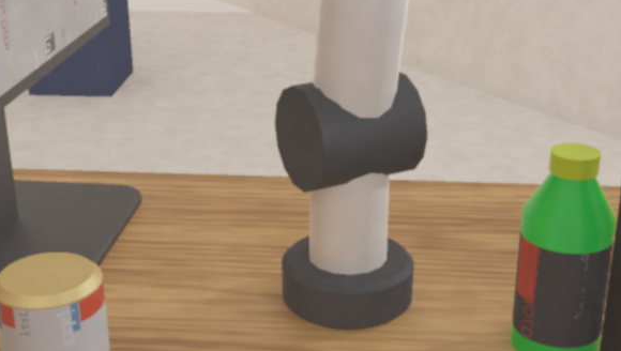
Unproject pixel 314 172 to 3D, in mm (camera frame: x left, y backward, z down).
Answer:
(-2, -635, -2)

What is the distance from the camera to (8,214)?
0.80 m

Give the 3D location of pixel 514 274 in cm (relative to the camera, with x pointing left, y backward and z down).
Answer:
(-15.6, -75.0, 7.6)

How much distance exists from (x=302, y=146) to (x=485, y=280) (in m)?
0.20

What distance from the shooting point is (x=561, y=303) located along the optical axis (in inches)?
24.23

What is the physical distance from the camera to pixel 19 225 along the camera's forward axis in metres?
0.81

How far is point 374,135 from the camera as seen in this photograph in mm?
633

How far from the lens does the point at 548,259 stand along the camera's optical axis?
1.995ft

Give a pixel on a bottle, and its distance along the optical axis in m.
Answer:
(563, 262), 0.605 m

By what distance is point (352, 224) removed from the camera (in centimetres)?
66.1

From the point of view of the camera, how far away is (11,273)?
469 millimetres

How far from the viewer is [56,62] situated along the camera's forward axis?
2.841 ft
